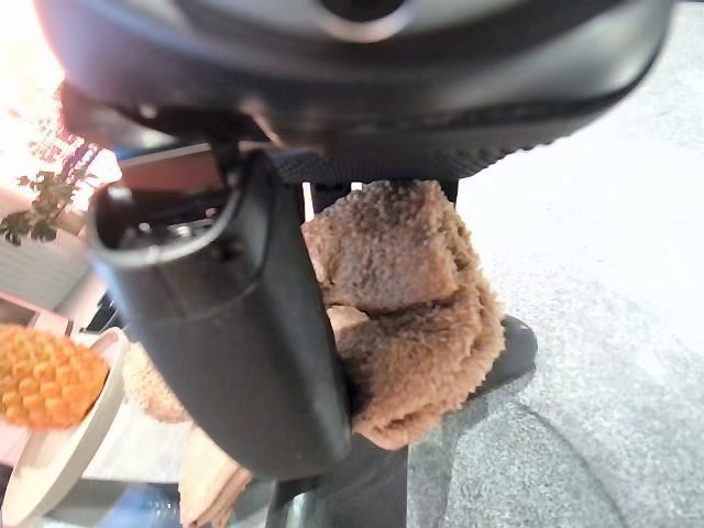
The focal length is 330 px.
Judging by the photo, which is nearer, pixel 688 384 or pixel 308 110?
pixel 308 110

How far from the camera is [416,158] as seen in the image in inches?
2.64

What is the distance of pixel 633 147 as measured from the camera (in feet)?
1.779

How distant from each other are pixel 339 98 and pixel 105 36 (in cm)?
2.7

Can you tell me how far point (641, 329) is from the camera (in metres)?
0.402

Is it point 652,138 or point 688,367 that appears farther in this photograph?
point 652,138

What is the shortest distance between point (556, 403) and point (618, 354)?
0.094 meters

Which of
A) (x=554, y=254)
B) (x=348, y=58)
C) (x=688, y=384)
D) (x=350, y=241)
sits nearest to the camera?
(x=348, y=58)

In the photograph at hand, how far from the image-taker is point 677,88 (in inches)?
21.42

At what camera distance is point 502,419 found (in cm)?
44.7

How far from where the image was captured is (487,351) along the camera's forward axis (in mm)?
83

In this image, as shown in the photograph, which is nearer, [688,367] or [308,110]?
[308,110]

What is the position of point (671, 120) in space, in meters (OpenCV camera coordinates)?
(0.515, -0.248, 0.524)

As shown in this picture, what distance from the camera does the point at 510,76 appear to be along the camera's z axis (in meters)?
0.043

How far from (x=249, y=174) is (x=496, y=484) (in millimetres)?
509

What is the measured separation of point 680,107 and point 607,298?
367 mm

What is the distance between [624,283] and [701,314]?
0.272 ft

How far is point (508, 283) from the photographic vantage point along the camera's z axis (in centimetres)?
54.2

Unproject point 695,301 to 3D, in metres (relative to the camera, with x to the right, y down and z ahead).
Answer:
(0.403, 0.031, 0.382)

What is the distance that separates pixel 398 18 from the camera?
0.124 ft

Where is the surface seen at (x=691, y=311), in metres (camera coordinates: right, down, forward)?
(0.395, 0.043, 0.380)

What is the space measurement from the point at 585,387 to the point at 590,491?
0.112 m

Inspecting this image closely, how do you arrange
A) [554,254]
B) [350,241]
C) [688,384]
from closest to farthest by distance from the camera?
[350,241], [688,384], [554,254]
